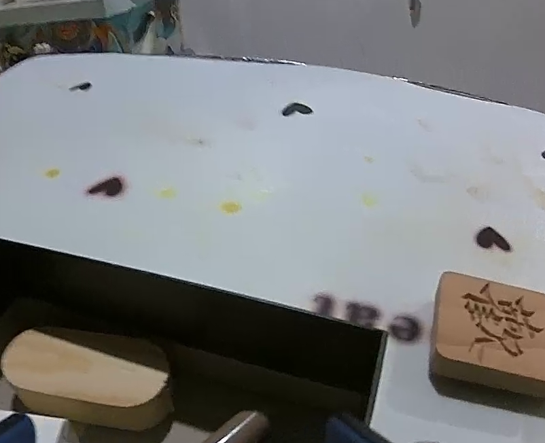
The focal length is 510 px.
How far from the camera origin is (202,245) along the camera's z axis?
0.327 metres

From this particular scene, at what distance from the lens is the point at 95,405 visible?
0.669 ft

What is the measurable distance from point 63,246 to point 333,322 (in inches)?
8.47

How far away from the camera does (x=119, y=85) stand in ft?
1.760

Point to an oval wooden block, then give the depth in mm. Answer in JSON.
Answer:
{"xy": [87, 380], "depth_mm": 212}

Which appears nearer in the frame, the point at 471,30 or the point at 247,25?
the point at 471,30

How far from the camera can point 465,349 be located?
0.240 metres

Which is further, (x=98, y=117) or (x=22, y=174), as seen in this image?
(x=98, y=117)

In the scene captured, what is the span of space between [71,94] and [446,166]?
15.62 inches

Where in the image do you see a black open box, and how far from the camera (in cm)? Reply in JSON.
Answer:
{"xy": [189, 292], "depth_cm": 20.7}

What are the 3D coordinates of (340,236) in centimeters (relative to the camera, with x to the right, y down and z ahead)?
(4.6, 1.0, 33.6)

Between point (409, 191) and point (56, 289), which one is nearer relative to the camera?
point (56, 289)

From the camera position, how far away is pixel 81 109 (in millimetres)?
491

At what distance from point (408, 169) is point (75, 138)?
0.974 ft

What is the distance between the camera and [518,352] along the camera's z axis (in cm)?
23.9

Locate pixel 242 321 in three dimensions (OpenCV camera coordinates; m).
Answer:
(-0.012, 0.041, 0.207)

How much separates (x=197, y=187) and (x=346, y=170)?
11.8 cm

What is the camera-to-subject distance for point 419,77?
1097 millimetres

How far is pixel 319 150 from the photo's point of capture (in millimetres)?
422

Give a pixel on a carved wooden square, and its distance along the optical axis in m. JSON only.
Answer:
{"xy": [495, 343], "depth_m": 0.243}
